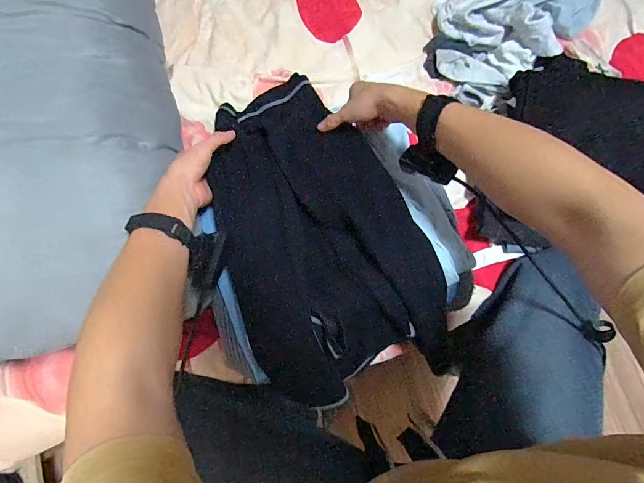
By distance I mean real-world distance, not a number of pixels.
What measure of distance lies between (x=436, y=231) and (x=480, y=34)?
1.454 ft

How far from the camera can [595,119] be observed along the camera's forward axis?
681mm

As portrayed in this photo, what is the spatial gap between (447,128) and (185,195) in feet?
1.041

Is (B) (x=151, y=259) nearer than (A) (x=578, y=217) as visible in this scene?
No

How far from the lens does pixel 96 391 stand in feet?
0.868

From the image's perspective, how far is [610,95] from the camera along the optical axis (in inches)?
25.81

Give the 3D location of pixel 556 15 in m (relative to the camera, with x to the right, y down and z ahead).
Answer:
(0.460, -0.442, 0.705)

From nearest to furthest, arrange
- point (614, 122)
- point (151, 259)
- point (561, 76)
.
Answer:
point (151, 259)
point (614, 122)
point (561, 76)

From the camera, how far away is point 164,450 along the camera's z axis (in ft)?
0.806

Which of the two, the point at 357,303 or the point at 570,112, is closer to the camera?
the point at 357,303

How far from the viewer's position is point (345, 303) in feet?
1.835

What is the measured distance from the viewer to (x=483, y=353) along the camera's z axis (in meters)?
0.581

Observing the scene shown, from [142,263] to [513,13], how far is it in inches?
28.61

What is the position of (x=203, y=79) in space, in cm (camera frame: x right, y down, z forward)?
(-22.5, -30.5, 68.5)

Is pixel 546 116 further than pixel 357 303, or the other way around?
pixel 546 116

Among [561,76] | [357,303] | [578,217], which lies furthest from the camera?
[561,76]

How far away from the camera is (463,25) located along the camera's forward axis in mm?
682

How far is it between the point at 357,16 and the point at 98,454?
0.800 m

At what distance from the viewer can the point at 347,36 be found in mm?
718

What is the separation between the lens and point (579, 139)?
708mm

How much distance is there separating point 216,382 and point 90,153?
366 millimetres

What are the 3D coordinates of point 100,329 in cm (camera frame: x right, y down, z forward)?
(-18.1, 7.2, 29.7)

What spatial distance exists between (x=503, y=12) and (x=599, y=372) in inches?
24.58
